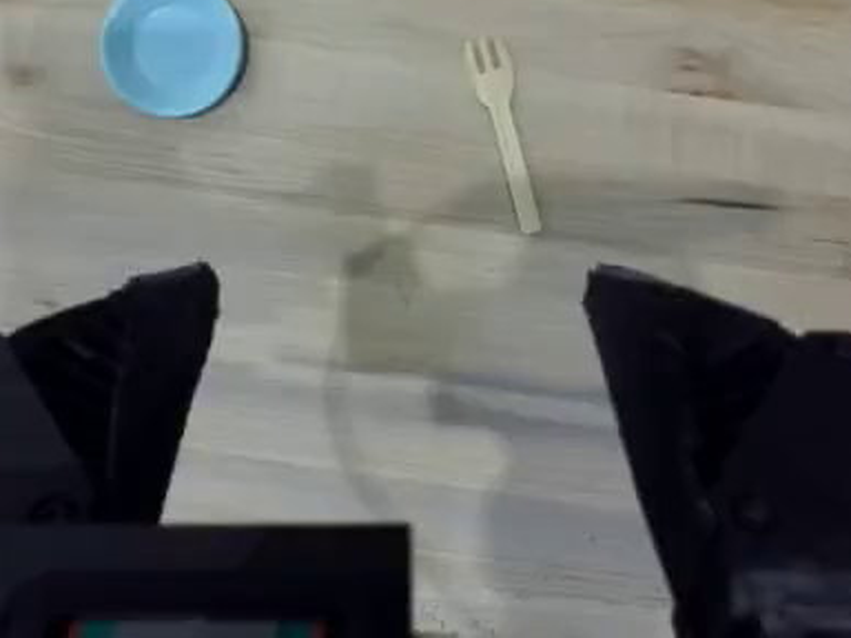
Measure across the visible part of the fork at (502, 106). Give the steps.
Real size ≈ 11.0 cm
Endpoints: (479, 36), (540, 219)
Size in the image = √((540 - 479)² + (219 - 36)²) = 193 px
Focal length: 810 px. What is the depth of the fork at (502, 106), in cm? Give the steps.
Depth = focal length · real size / size in the image = 810 · 11.0 / 193 = 46.2 cm
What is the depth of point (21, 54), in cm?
46.1
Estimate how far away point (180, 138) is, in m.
0.46
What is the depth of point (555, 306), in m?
0.46
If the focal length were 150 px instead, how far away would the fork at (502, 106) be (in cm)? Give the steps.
Depth = focal length · real size / size in the image = 150 · 11.0 / 193 = 8.5 cm
